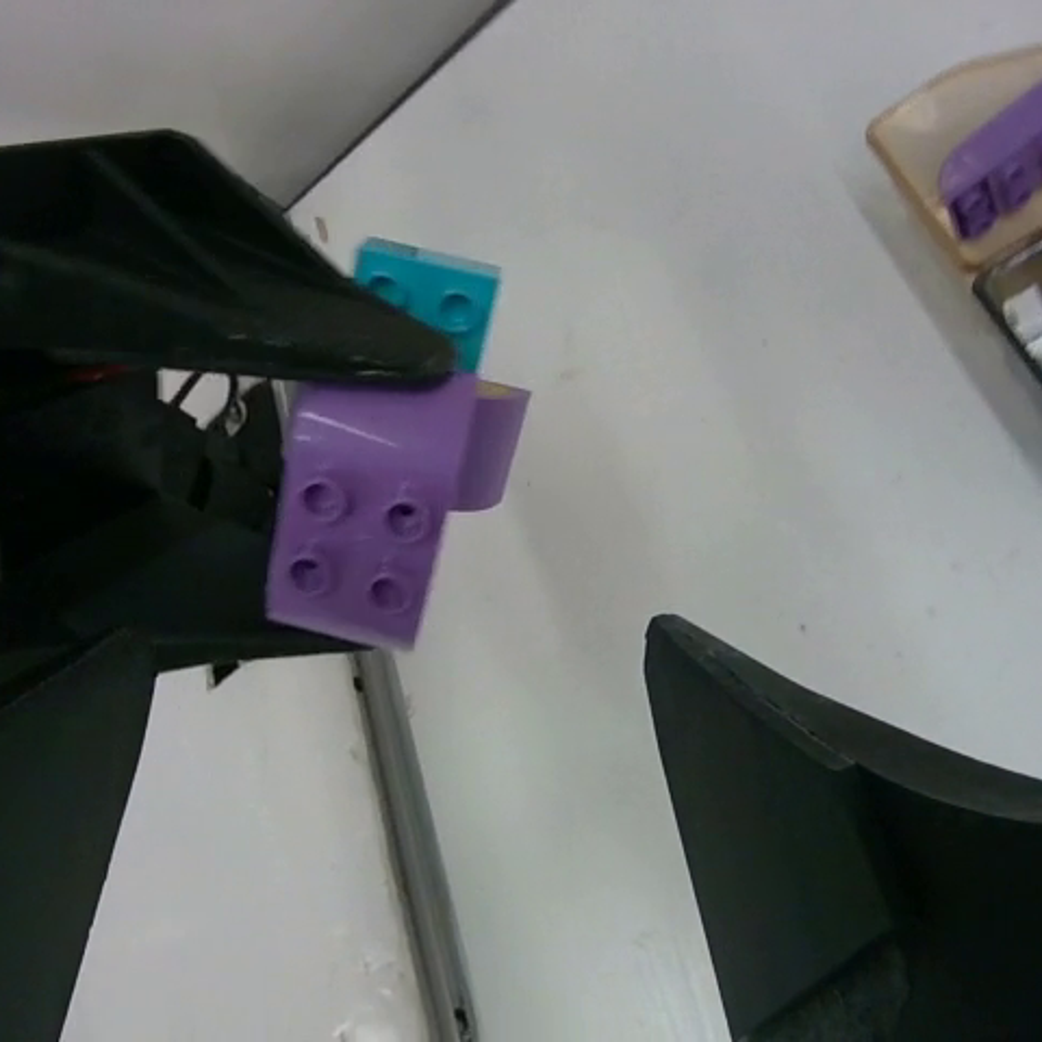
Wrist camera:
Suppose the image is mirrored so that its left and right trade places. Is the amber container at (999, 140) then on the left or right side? left
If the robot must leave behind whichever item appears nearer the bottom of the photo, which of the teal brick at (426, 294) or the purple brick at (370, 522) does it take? the teal brick
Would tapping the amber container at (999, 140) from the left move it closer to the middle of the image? no
